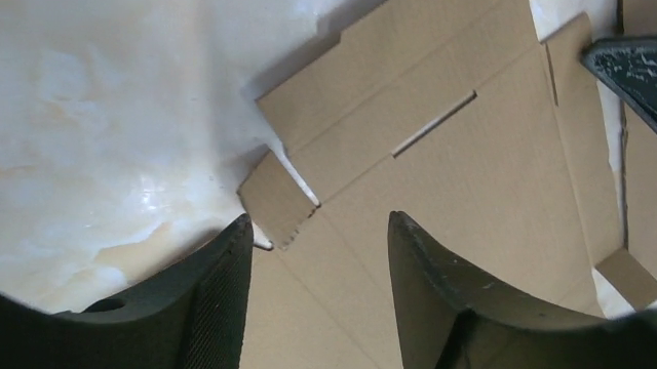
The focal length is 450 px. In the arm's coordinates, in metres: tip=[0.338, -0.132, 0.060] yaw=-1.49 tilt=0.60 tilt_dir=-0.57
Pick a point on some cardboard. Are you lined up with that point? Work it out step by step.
Cardboard: pixel (438, 121)
Going straight down, the gripper lands at: (281, 171)
Gap right in the image ≈ 0.077 m
Gap up in the image ≈ 0.014 m
Image right, in the arm's axes = (cos(yaw), sin(yaw)) = (cos(-1.49), sin(-1.49)) = (0.081, -0.997)
Image up, in the arm's axes = (-sin(yaw), cos(yaw)) = (0.997, 0.081)
Move = gap right · image right + gap up · image up = 0.077 · (0.081, -0.997) + 0.014 · (0.997, 0.081) = (0.020, -0.076) m
New position = tip + move = (0.338, -0.132) + (0.020, -0.076) = (0.358, -0.208) m
Distance to move = √(0.020² + (-0.076)²) = 0.079 m
Lined up (within 0.02 m)? 0.079 ≥ 0.02, so no
